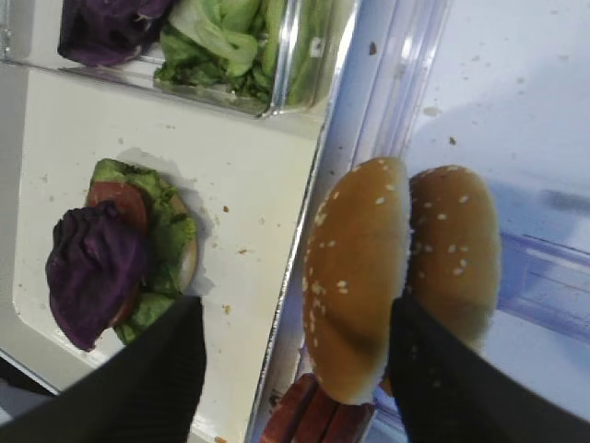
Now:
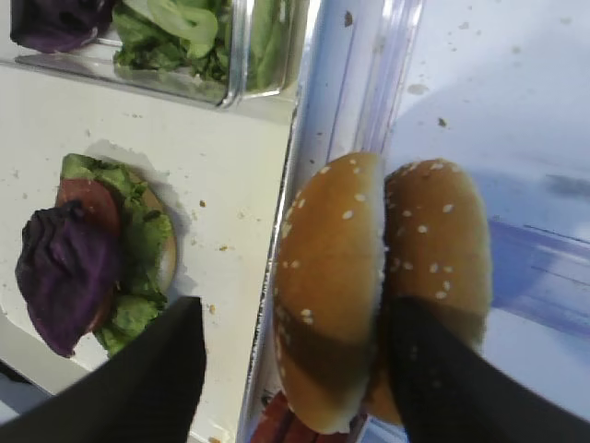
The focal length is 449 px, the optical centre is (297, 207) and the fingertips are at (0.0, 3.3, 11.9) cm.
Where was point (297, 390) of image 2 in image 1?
[328, 358]
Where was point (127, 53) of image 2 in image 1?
[168, 70]
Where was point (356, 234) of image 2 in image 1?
[387, 216]
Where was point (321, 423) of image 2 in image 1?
[346, 392]
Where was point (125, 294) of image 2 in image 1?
[147, 292]
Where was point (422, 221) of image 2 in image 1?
[441, 210]
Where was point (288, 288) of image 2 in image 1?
[325, 264]
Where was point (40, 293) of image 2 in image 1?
[69, 286]
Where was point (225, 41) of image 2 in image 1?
[262, 62]
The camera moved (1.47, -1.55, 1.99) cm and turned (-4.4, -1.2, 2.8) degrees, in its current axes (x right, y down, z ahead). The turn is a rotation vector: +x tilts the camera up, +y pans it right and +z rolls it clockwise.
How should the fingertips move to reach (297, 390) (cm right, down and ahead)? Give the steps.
Same point in image 1: (328, 358)
Lens distortion: small
Without the rotation = (328, 358) rotated by (4.4, 1.2, -2.8) degrees = (343, 319)
Parallax in y = 319 - 390 = -71 px
Pixels from centre = 319 - 207 = 112 px
Depth = (focal length × move down - pixels from centre × move ahead) / parallax = (449 × (-1.55) - 112 × 1.99) / (-71) = (-695.95 - 222.88) / (-71) = -918.83 / (-71) = 12.9 cm
Right of the camera = (x - centre x) × depth / focal length = (297 - 297) × 12.9 / 449 = 0.0 cm
Down from the camera = (y - centre y) × depth / focal length = (390 - 207) × 12.9 / 449 = 5.3 cm
From the fingertips = (right, down, depth) - fingertips = (0.0, 5.3, 12.9) - (0.0, 3.3, 11.9) = (0.0, 2.0, 1.0) cm
Is that point where the fingertips would close? no
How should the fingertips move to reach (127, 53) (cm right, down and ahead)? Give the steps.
Same point in image 1: (168, 70)
Lens distortion: small
Without the rotation = (168, 70) rotated by (4.4, 1.2, -2.8) degrees = (167, 39)
Parallax in x = 167 - 127 = 40 px
Pixels from centre = 167 - 297 = -130 px
Depth = (focal length × move right - pixels from centre × move ahead) / parallax = (449 × 1.47 - (-130) × 1.99) / 40 = (660.03 - (-258.7)) / 40 = 918.73 / 40 = 23.0 cm
Right of the camera = (x - centre x) × depth / focal length = (127 - 297) × 23.0 / 449 = -8.7 cm
Down from the camera = (y - centre y) × depth / focal length = (53 - 207) × 23.0 / 449 = -7.9 cm
From the fingertips = (right, down, depth) - fingertips = (-8.7, -7.9, 23.0) - (0.0, 3.3, 11.9) = (-8.7, -11.2, 11.1) cm
Is that point where the fingertips would close? no
